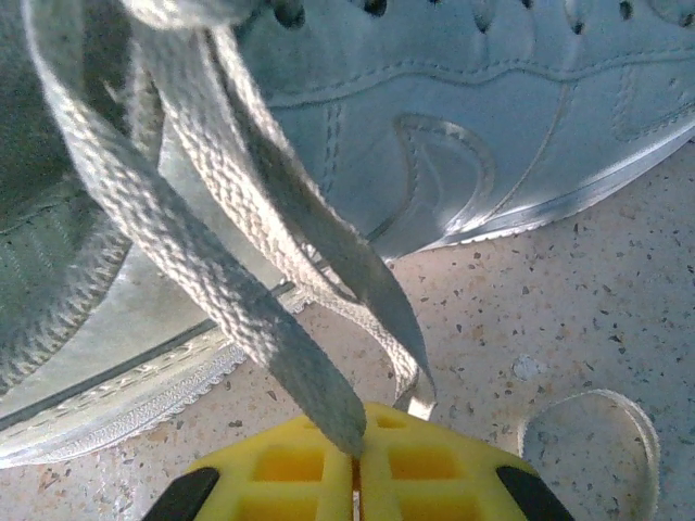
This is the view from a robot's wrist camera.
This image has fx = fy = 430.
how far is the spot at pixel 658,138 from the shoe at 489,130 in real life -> 0.068 m
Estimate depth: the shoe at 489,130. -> 0.084 m
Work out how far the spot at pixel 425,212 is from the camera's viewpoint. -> 0.093 m
